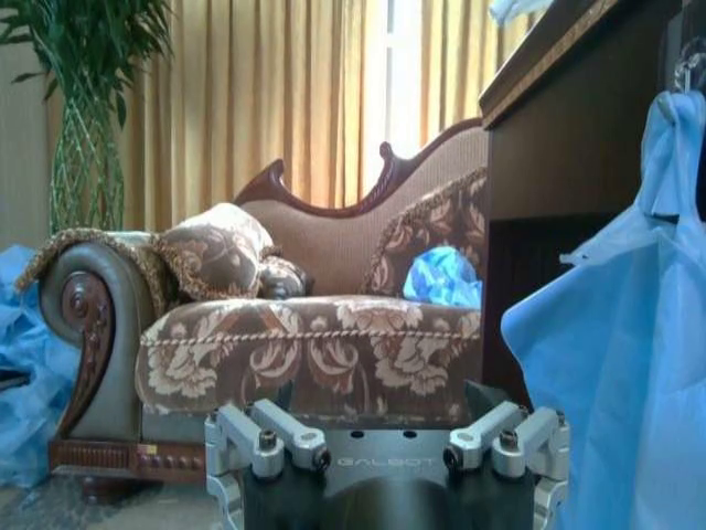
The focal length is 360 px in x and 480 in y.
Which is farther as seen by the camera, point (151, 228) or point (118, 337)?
point (151, 228)

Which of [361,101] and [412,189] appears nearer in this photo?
[412,189]

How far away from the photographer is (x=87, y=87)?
5.927 ft

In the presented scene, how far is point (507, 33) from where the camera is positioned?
231.8 centimetres

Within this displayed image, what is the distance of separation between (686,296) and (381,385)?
0.761 m

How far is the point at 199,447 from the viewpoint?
3.352 feet

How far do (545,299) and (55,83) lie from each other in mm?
2638

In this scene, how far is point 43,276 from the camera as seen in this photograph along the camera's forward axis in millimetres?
1002

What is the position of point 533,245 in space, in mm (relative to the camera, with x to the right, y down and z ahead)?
(231, -26, 467)

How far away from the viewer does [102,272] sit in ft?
3.341

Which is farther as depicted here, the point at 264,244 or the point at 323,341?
the point at 264,244

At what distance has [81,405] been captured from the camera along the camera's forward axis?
1.038 metres

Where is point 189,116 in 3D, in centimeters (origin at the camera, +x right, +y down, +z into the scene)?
(-113.4, -79.0, 242.1)

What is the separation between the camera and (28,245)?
2273mm

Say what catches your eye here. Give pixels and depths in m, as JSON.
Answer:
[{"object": "bag", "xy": [629, 366], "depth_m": 0.247}, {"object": "plant", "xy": [88, 110], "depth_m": 1.840}]

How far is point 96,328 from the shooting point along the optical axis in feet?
3.329

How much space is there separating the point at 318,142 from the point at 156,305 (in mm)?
1575

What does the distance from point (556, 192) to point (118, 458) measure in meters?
1.210
